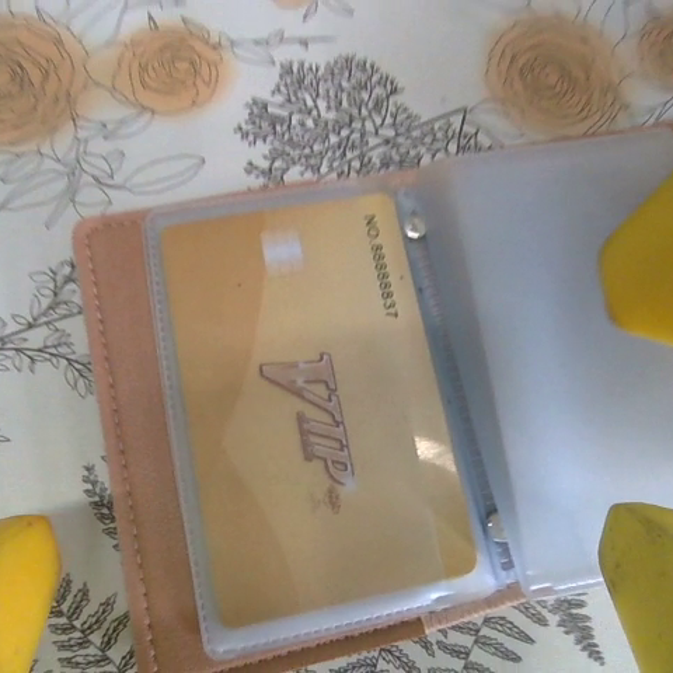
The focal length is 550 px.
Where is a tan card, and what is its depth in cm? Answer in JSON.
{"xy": [332, 498], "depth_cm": 11.4}
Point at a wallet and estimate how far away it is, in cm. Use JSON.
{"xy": [383, 412], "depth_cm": 11.8}
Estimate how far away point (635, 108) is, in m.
0.152
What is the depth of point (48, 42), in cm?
14.2
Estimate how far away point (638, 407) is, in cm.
12.1
